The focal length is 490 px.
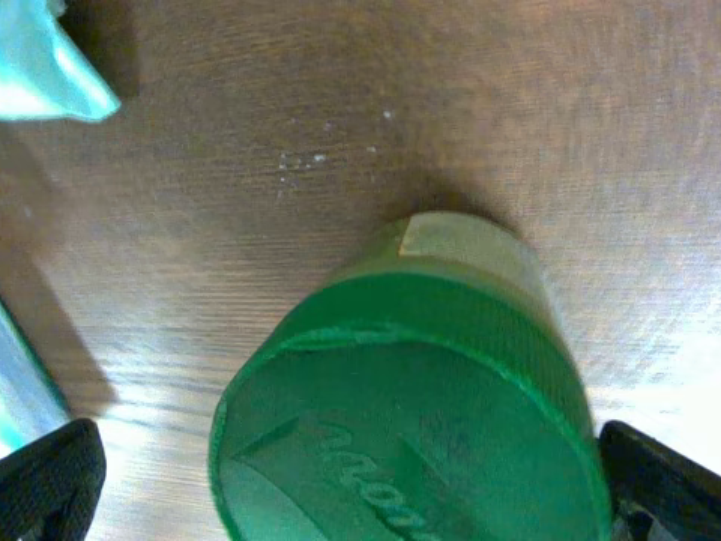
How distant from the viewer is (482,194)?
0.465 feet

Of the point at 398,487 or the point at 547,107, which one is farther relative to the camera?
the point at 547,107

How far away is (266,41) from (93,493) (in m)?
0.125

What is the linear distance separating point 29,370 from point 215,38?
0.159m

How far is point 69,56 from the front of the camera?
0.144 m

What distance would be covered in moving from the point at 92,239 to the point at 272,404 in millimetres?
141

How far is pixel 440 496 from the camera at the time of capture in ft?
0.244

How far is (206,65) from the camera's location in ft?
0.493

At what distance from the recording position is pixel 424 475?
0.074 metres

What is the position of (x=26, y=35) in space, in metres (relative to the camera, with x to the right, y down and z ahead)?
(-0.097, -0.068, 0.136)

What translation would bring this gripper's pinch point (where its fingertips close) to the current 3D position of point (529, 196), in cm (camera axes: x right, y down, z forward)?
(5.1, -5.5, 4.4)

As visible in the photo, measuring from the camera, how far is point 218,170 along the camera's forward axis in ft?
0.525

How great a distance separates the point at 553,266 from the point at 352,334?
0.298 feet

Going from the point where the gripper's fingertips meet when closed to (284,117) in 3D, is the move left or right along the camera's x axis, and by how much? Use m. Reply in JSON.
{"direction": "left", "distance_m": 0.020}

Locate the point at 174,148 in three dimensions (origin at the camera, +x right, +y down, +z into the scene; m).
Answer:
(-0.063, -0.041, 0.161)

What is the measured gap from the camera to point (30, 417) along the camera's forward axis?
0.655 ft

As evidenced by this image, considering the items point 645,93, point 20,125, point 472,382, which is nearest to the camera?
point 472,382

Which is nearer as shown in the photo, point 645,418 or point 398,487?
point 398,487

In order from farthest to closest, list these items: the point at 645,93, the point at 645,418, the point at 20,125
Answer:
the point at 20,125 > the point at 645,418 > the point at 645,93

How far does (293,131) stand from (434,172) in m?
0.045

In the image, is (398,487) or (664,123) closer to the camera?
(398,487)

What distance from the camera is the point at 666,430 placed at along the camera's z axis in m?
0.149

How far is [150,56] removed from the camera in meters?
0.154

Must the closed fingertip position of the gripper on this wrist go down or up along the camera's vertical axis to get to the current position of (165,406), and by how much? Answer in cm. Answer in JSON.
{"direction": "down", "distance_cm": 2.2}

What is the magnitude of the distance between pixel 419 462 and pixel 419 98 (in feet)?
0.331

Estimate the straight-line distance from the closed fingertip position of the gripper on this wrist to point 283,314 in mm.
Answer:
81

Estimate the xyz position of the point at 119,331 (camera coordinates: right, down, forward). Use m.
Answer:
(-0.097, 0.024, 0.192)
